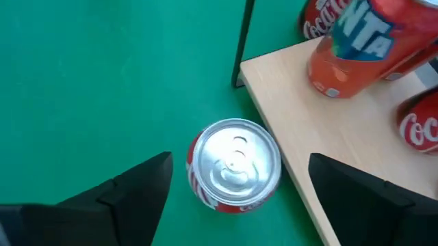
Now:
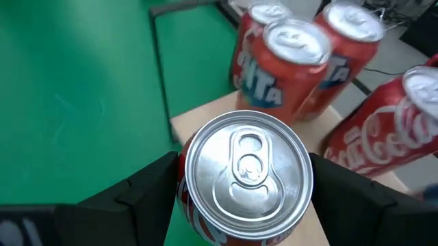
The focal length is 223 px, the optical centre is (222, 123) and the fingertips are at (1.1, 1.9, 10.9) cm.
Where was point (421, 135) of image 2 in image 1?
out of view
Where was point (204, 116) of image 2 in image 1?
[274, 64]
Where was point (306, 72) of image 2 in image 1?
[435, 20]
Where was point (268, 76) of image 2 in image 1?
[382, 22]
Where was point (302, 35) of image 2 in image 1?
out of view
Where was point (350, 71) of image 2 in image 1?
out of view
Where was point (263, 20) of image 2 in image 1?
out of view
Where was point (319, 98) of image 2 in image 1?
[416, 55]
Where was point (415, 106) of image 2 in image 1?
out of view
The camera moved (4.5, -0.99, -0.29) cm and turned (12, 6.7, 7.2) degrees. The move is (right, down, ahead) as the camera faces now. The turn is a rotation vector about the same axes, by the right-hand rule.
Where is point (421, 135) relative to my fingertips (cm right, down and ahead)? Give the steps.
Match in image 1: out of view, so can't triangulate
Depth ≈ 15.6 cm
Right of the camera ≈ 14.2 cm
Down from the camera ≈ 0.9 cm
From the fingertips = (right, down, depth) - fingertips = (14.2, 0.9, 15.6) - (1.1, 1.9, 10.9) = (13.1, -1.0, 4.7) cm
Between the fingers? no
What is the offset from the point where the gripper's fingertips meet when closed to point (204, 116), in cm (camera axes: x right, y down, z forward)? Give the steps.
Match in image 1: (274, 64)
Lens distortion: small
Corrected for the turn = (274, 64) rotated by (-12, -6.7, -7.2) degrees = (241, 108)
Disparity in x = 241 - 204 = 37 px
Pixels from centre = 241 - 222 = 19 px
Depth = (focal length * move right - pixels from centre * move ahead) / disparity = (223 * 4.5 - 19 * (-0.29)) / 37 = (1003.5 - (-5.51)) / 37 = 1009.01 / 37 = 27.3 cm
Right of the camera = (x - centre x) * depth / focal length = (204 - 222) * 27.3 / 223 = -2.2 cm
Down from the camera = (y - centre y) * depth / focal length = (116 - 123) * 27.3 / 223 = -0.9 cm
From the fingertips = (right, down, depth) - fingertips = (-2.2, -0.9, 27.3) - (1.1, 1.9, 10.9) = (-3.3, -2.8, 16.4) cm
Between the fingers? no
